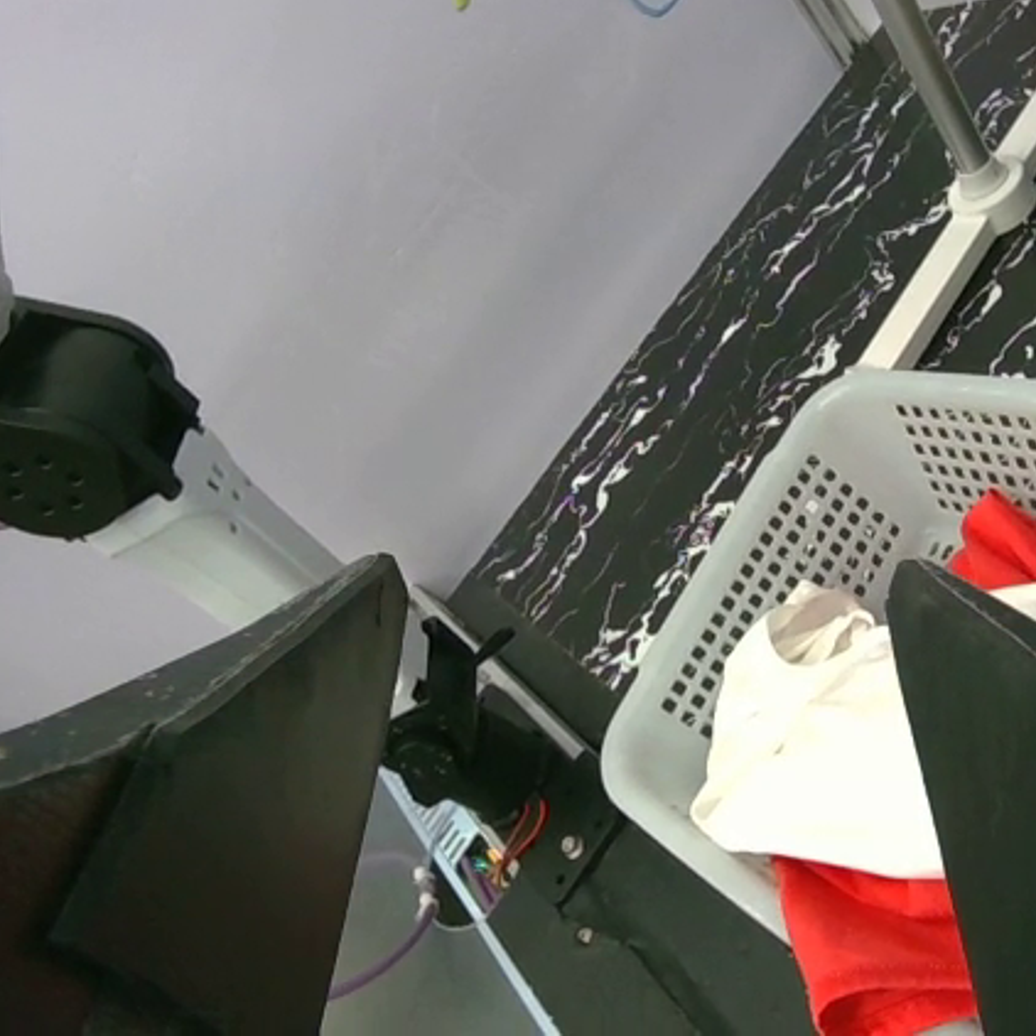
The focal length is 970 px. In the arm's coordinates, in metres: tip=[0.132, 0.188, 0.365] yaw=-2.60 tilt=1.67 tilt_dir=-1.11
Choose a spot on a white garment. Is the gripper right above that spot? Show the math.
White garment: pixel (816, 772)
Going straight down, the gripper lands: right of the picture
Error right in the picture ~ -0.095 m
Error up in the picture ~ 0.102 m
Picture right, in the arm's axes = (cos(yaw), sin(yaw)) = (cos(-2.60), sin(-2.60)) = (-0.857, -0.516)
Picture up, in the arm's axes = (-sin(yaw), cos(yaw)) = (0.516, -0.857)
Move = error right * picture right + error up * picture up = -0.095 * (-0.857, -0.516) + 0.102 * (0.516, -0.857) = (0.134, -0.038) m
Goal = tip + move = (0.132, 0.188) + (0.134, -0.038) = (0.266, 0.150) m
Distance to move = sqrt(0.134**2 + (-0.038)**2) = 0.139 m
Lined up (within 0.02 m)? 0.139 >= 0.02, so no
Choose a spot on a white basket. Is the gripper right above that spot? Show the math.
White basket: pixel (875, 472)
Going straight down, the gripper lands: right of the picture
Error right in the picture ~ -0.060 m
Error up in the picture ~ 0.300 m
Picture right, in the arm's axes = (cos(yaw), sin(yaw)) = (cos(-2.60), sin(-2.60)) = (-0.857, -0.516)
Picture up, in the arm's axes = (-sin(yaw), cos(yaw)) = (0.516, -0.857)
Move = error right * picture right + error up * picture up = -0.060 * (-0.857, -0.516) + 0.300 * (0.516, -0.857) = (0.206, -0.226) m
Goal = tip + move = (0.132, 0.188) + (0.206, -0.226) = (0.338, -0.038) m
Distance to move = sqrt(0.206**2 + (-0.226)**2) = 0.306 m
Lined up (within 0.02 m)? 0.306 >= 0.02, so no
